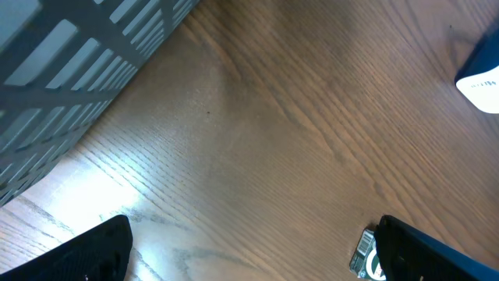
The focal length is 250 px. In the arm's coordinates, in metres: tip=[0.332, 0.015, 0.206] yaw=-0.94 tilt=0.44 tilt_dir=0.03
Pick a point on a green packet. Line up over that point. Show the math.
Green packet: at (364, 264)
Spot straight below the gripper: (204, 152)
Offset right in the image ≈ 0.220 m
Offset up in the image ≈ -0.163 m
Image right, in the arm's axes = (cos(yaw), sin(yaw)) = (cos(-0.94), sin(-0.94)) = (0.590, -0.808)
Image up, in the arm's axes = (-sin(yaw), cos(yaw)) = (0.808, 0.590)
Move = offset right × image right + offset up × image up = 0.220 × (0.590, -0.808) + (-0.163) × (0.808, 0.590) = (-0.002, -0.274) m
Target = tip + move = (0.332, 0.015) + (-0.002, -0.274) = (0.330, -0.259) m
Length of the move = √((-0.002)² + (-0.274)²) = 0.274 m
Lined up already (within 0.02 m)? 0.274 ≥ 0.02, so no
